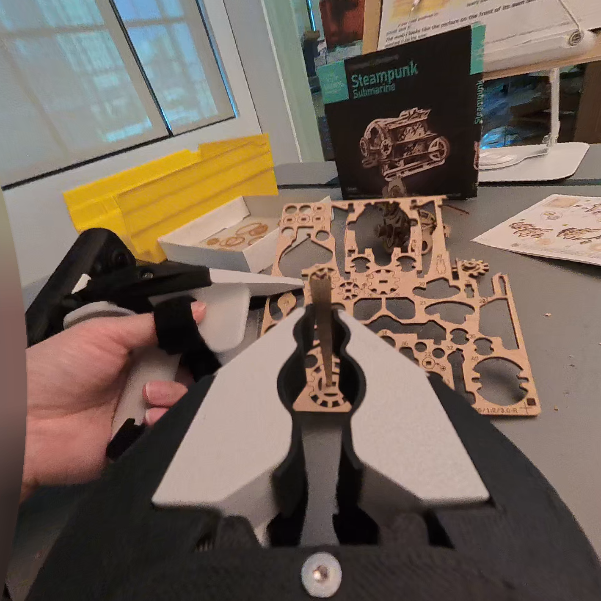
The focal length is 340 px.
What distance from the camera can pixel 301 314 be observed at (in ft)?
0.407

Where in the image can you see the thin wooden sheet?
(404, 304)

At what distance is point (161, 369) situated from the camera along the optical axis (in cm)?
22.0

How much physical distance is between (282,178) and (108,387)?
2.207 ft

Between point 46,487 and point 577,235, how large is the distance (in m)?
0.455

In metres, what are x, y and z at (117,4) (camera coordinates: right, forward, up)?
(-1.255, 2.753, 2.023)

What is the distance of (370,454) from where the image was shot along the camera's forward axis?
0.224ft

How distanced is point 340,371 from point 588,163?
538 mm

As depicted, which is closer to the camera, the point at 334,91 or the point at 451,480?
the point at 451,480

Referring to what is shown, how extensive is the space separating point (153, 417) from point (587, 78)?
9.666 ft

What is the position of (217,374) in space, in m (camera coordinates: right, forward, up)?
(-0.023, 0.096, -0.022)

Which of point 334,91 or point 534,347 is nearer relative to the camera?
point 534,347

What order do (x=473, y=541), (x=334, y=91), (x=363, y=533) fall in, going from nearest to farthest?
(x=473, y=541) → (x=363, y=533) → (x=334, y=91)

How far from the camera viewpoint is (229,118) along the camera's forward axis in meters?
3.430

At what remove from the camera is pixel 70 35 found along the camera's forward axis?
258.6 centimetres

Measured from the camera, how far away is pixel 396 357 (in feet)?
0.324

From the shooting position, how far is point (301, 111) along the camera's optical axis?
3.532m

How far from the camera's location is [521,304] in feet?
0.808
